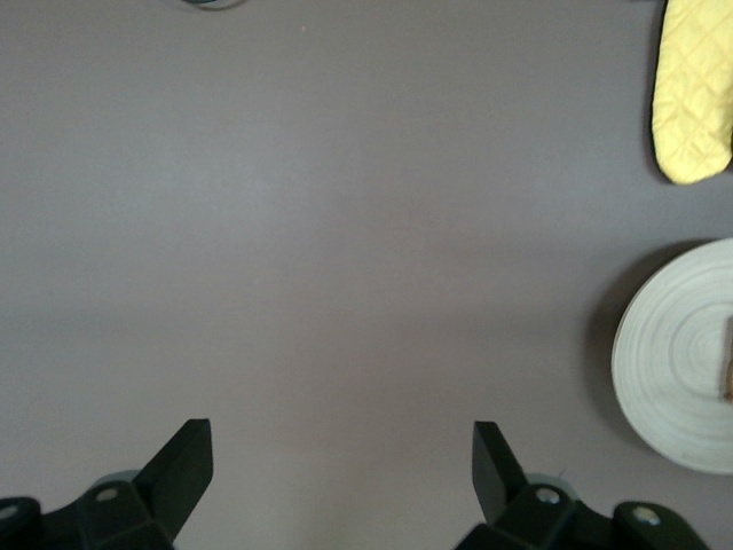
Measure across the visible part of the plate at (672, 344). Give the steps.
Real size ≈ 26.0 cm
Edges: (672, 261), (672, 460)
Size in the image = 460 - 261 = 199 px
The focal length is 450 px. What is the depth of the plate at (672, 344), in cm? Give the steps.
Depth = focal length · real size / size in the image = 450 · 26.0 / 199 = 58.8 cm
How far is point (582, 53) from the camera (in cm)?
53.5
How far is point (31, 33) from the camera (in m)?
0.555
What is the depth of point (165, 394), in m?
0.620
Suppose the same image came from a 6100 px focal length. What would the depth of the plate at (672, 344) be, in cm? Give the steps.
Depth = focal length · real size / size in the image = 6100 · 26.0 / 199 = 797.0 cm
